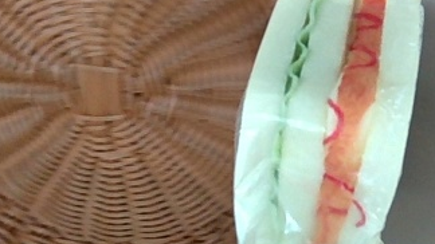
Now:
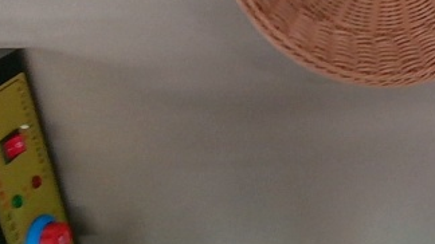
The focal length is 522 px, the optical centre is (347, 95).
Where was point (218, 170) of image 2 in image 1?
out of view
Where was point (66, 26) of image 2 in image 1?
out of view
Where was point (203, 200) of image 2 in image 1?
out of view
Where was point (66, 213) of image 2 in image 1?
out of view
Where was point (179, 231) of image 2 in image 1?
out of view
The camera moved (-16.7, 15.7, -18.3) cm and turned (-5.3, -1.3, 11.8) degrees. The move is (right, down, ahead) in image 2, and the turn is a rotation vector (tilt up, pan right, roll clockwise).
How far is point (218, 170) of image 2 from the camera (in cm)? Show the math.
Same point in image 1: out of view, so can't triangulate
Depth: about 60.6 cm
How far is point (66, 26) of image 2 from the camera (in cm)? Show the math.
Same point in image 1: out of view, so can't triangulate
Depth: about 53.8 cm
